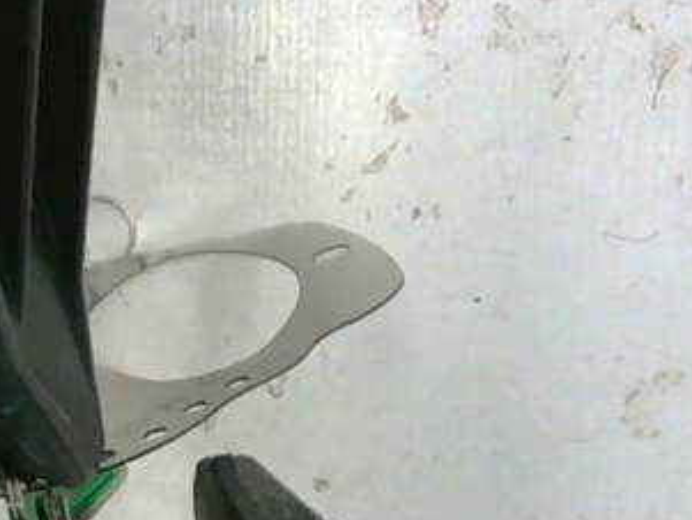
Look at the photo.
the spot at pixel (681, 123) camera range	14 inches
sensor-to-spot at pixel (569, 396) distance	14 inches
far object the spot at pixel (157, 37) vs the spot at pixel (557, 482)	The spot at pixel (557, 482)
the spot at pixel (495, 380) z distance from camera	14 inches
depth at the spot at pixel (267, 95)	12 inches
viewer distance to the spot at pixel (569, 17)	13 inches
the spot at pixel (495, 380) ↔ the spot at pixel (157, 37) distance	6 inches
